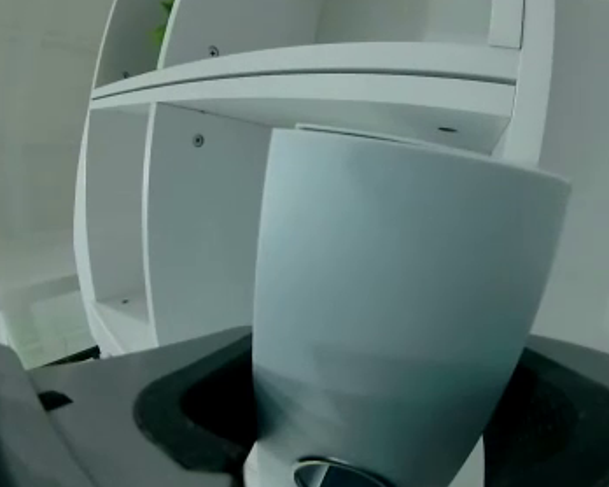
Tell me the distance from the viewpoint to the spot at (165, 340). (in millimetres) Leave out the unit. 340
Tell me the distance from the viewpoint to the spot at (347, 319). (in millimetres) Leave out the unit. 61
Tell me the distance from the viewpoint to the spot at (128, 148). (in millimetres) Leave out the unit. 478
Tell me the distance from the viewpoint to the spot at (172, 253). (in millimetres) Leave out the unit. 317
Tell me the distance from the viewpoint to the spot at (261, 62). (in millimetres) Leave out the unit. 152
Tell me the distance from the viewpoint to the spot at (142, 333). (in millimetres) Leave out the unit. 477
